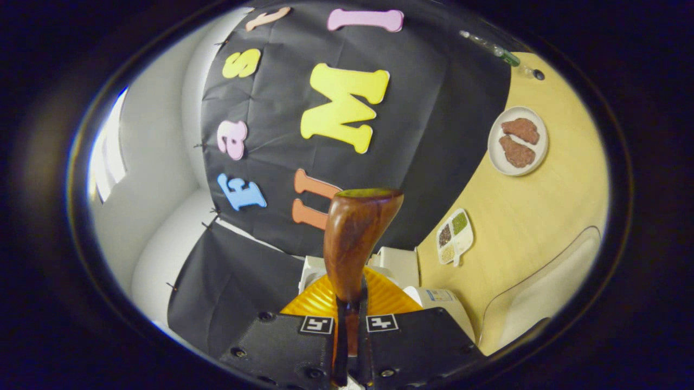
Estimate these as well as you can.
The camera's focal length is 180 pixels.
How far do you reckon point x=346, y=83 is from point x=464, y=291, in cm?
80.2 cm
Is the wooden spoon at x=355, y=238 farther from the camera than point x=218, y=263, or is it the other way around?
point x=218, y=263
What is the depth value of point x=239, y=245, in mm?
881 mm
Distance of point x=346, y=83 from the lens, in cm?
46.8 cm
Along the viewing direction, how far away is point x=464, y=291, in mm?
313 mm
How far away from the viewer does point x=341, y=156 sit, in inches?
24.2 in
